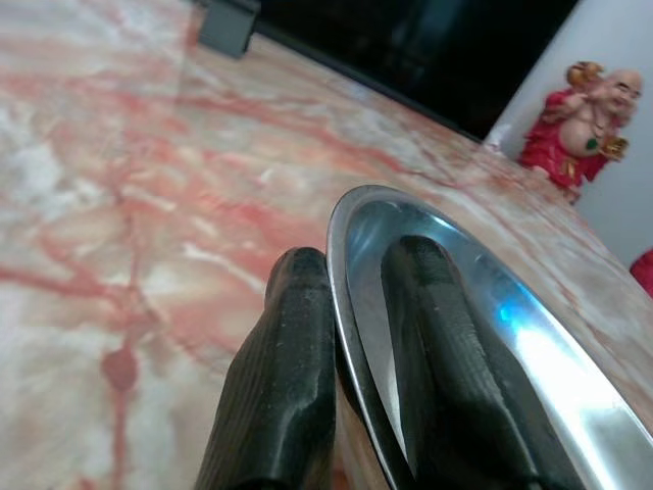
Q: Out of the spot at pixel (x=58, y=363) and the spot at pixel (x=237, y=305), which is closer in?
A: spot at pixel (x=58, y=363)
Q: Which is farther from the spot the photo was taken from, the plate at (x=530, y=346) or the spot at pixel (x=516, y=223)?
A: spot at pixel (x=516, y=223)
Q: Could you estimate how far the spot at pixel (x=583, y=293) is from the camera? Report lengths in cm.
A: 47.3
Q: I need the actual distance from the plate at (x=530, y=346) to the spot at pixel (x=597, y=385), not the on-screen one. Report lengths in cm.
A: 3.4
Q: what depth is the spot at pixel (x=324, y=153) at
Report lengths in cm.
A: 45.8
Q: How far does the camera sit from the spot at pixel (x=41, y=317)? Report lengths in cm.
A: 17.7
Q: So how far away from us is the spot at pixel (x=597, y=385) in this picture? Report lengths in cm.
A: 19.9
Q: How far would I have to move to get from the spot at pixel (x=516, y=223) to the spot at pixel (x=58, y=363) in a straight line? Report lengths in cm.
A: 55.3
